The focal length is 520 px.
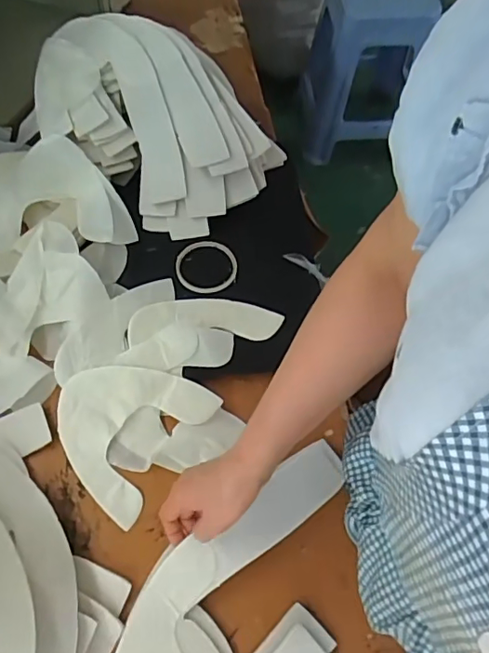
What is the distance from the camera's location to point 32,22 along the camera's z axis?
1.118 m

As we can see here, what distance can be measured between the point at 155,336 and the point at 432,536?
43.6cm

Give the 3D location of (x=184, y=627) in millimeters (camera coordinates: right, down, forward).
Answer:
(-60, 300, 506)

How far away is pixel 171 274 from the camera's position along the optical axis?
70.9cm

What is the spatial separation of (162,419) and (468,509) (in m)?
0.436

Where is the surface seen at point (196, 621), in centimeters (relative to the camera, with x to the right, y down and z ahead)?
(-4.8, 29.7, 51.1)

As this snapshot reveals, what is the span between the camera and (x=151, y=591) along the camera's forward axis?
514 millimetres

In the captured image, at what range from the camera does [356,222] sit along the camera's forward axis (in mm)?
1862

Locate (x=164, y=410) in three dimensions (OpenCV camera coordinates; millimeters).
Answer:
(-98, 102, 623)

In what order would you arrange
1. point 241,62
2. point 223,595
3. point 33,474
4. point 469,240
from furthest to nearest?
point 241,62, point 33,474, point 223,595, point 469,240

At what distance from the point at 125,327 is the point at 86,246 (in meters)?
0.129

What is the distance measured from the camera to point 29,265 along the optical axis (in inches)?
26.22

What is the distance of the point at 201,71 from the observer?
0.752 m

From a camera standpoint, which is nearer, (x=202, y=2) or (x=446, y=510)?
(x=446, y=510)

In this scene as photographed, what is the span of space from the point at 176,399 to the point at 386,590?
314 mm

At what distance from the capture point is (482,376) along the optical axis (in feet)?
0.755

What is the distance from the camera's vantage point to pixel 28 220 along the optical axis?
2.403 feet

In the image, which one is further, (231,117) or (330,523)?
(231,117)

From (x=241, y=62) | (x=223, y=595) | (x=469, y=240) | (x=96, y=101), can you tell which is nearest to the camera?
(x=469, y=240)

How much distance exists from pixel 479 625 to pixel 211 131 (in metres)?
0.652

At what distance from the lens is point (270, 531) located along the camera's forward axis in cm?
55.5

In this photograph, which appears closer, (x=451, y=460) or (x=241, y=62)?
(x=451, y=460)

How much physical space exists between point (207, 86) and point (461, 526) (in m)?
0.679
